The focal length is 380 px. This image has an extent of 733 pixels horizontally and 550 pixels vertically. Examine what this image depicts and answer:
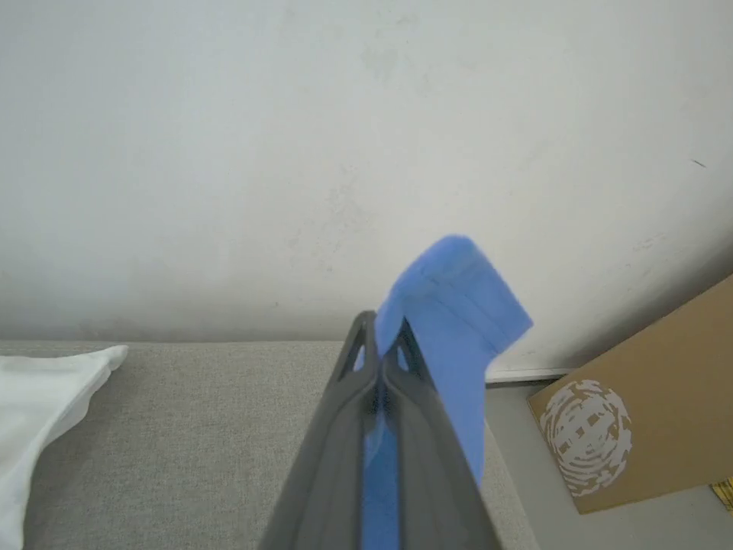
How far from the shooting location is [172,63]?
0.23 metres

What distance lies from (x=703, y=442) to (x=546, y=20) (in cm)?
63.2

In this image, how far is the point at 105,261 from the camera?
0.35 metres

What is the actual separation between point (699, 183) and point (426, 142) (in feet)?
1.20

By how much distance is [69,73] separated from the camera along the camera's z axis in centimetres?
22.8

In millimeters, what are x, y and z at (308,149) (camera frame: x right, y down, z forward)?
(-47, -100, 302)

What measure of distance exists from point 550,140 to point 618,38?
0.09 meters

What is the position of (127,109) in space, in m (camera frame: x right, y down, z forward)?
(-0.158, -0.110, 0.252)

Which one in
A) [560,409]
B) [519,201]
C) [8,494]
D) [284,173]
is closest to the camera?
[8,494]

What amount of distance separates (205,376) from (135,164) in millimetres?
168

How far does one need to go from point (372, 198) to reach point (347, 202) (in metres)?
0.02

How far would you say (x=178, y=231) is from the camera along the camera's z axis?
34.4 cm

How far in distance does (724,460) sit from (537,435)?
0.32 metres

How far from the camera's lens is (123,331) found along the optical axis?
1.463 ft

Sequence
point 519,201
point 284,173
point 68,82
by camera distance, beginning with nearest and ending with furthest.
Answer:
point 68,82 → point 284,173 → point 519,201

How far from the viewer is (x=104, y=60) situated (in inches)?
8.89

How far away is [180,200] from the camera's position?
31.8 centimetres

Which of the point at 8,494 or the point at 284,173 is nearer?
the point at 8,494

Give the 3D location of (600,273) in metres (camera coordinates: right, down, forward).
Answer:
(0.356, -0.003, 0.557)

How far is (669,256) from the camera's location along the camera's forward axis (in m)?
0.55

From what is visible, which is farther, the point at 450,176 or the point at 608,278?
the point at 608,278

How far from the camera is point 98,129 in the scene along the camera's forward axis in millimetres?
258

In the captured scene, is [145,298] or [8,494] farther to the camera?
[145,298]
